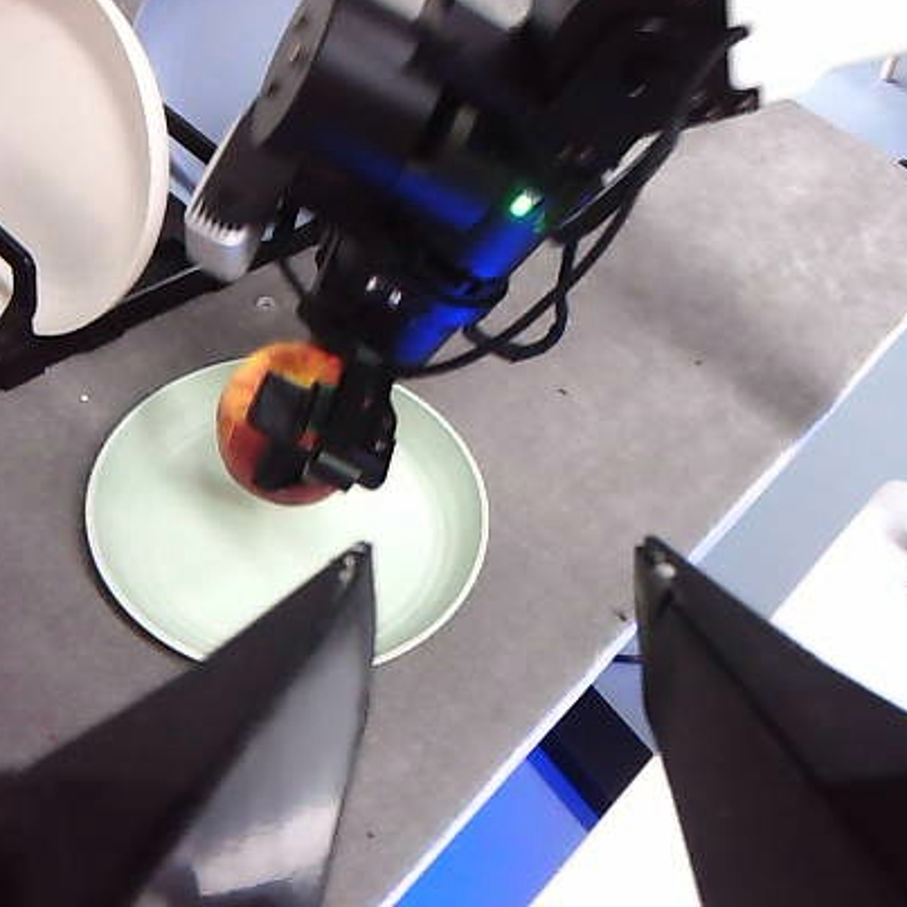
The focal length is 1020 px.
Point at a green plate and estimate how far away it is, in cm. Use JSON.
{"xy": [178, 536], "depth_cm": 51.7}
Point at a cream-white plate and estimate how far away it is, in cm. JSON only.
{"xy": [37, 131], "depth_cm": 57.0}
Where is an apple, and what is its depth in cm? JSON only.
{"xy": [239, 421], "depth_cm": 46.9}
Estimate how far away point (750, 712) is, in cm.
8.9
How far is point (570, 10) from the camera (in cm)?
31.4
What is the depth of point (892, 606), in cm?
62.1
